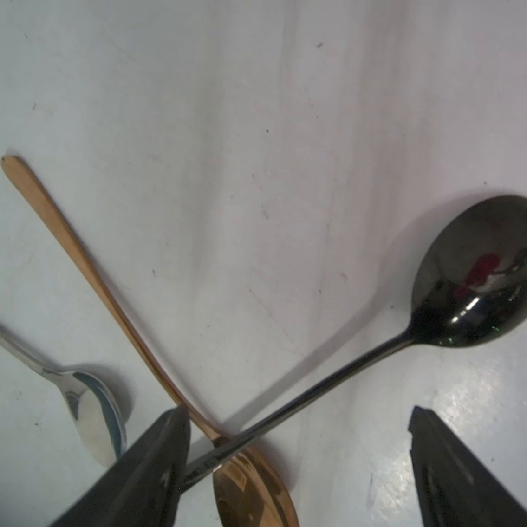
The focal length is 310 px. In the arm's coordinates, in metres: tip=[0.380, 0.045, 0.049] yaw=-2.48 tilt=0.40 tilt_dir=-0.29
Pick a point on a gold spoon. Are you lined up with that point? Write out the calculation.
Gold spoon: at (253, 500)
Going straight down, the gripper lands at: (320, 367)
Gap right in the picture ≈ -0.024 m
Gap up in the picture ≈ -0.051 m
Picture right, in the arm's axes = (cos(yaw), sin(yaw)) = (cos(-2.48), sin(-2.48)) = (-0.789, -0.614)
Picture up, in the arm's axes = (-sin(yaw), cos(yaw)) = (0.614, -0.789)
Move = gap right × picture right + gap up × picture up = -0.024 × (-0.789, -0.614) + (-0.051) × (0.614, -0.789) = (-0.012, 0.055) m
New position = tip + move = (0.380, 0.045) + (-0.012, 0.055) = (0.368, 0.100) m
Length of the move = √((-0.012)² + 0.055²) = 0.056 m
Lined up (within 0.02 m)? 0.056 ≥ 0.02, so no
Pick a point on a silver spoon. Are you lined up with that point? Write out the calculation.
Silver spoon: at (92, 407)
Going straight down, the gripper lands at: (320, 367)
Gap right in the picture ≈ -0.108 m
Gap up in the picture ≈ -0.028 m
Picture right, in the arm's axes = (cos(yaw), sin(yaw)) = (cos(-2.48), sin(-2.48)) = (-0.789, -0.614)
Picture up, in the arm's axes = (-sin(yaw), cos(yaw)) = (0.614, -0.789)
Move = gap right × picture right + gap up × picture up = -0.108 × (-0.789, -0.614) + (-0.028) × (0.614, -0.789) = (0.068, 0.088) m
New position = tip + move = (0.380, 0.045) + (0.068, 0.088) = (0.448, 0.133) m
Length of the move = √(0.068² + 0.088²) = 0.111 m
Lined up (within 0.02 m)? 0.111 ≥ 0.02, so no
